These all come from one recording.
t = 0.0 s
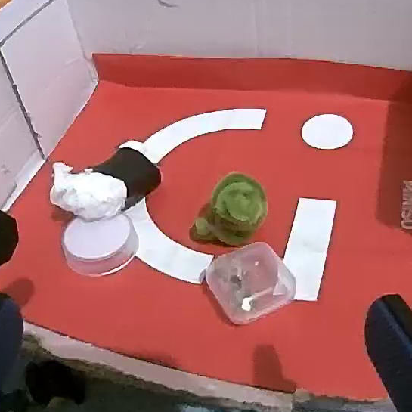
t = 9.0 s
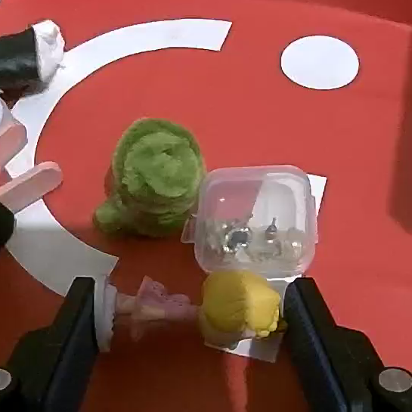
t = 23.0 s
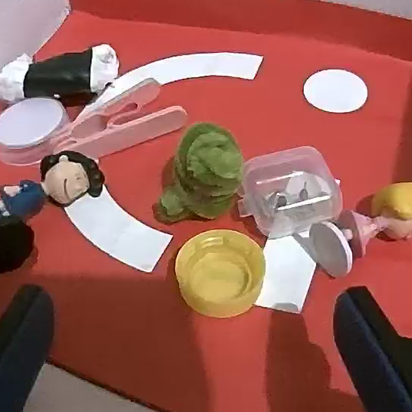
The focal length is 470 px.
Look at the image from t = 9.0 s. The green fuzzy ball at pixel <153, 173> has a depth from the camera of 126 mm.
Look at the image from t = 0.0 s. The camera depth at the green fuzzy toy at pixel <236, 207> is 217 mm.
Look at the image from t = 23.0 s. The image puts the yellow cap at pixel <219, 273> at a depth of 156 mm.
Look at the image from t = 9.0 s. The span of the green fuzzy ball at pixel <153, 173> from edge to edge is 26 mm.
